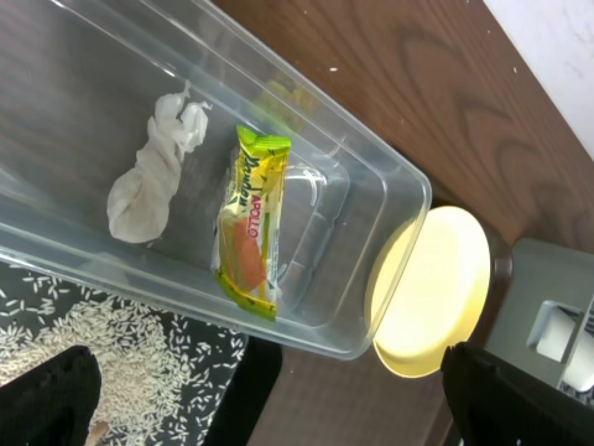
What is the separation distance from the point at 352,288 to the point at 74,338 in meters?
0.19

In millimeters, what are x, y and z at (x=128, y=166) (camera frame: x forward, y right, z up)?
(259, -112, 37)

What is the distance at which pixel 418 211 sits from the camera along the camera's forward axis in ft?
0.90

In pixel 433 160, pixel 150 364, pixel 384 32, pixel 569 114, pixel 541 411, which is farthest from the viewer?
pixel 569 114

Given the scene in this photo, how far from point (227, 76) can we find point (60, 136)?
11.5 cm

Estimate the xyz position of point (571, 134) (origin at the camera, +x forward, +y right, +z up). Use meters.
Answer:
(0.580, 0.377, 0.122)

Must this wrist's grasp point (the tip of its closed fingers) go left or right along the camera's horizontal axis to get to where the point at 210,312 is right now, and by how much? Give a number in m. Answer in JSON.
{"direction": "left", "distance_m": 0.038}

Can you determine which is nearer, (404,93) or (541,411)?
(541,411)

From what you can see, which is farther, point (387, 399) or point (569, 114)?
point (569, 114)

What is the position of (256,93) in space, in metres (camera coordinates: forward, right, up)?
(0.287, -0.029, 0.093)

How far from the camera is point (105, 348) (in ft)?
0.88

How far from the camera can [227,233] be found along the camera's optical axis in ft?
0.79

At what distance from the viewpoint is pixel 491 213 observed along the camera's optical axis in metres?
0.51

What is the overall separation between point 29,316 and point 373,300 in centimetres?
22.2

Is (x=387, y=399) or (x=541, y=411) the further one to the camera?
(x=387, y=399)

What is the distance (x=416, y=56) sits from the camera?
0.39 meters

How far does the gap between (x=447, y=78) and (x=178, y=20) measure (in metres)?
0.29

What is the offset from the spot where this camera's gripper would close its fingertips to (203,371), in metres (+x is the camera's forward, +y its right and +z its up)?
(0.221, -0.067, -0.084)

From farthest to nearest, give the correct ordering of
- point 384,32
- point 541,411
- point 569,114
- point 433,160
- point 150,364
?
point 569,114
point 433,160
point 384,32
point 150,364
point 541,411

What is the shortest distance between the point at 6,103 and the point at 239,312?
0.18 meters

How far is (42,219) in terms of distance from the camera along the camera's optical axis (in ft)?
0.77

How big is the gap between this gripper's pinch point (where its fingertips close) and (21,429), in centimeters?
4.9

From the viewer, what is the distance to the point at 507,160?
506 millimetres

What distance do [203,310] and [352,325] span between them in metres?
0.11

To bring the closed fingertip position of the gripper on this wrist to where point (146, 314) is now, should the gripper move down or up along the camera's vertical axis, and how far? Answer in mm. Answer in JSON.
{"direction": "down", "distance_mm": 32}

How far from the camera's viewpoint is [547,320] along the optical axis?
1.625 ft

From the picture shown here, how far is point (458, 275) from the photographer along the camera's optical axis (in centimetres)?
47.3
